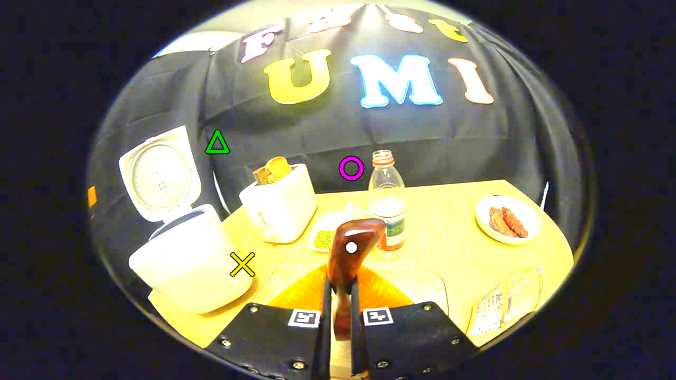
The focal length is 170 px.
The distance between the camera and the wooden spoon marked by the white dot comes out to 0.090 m.
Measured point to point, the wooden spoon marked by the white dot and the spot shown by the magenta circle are 0.676 m apart.
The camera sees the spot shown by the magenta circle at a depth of 0.745 m.
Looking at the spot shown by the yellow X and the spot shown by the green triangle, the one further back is the spot shown by the green triangle.
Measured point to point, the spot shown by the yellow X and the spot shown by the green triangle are 0.893 m apart.
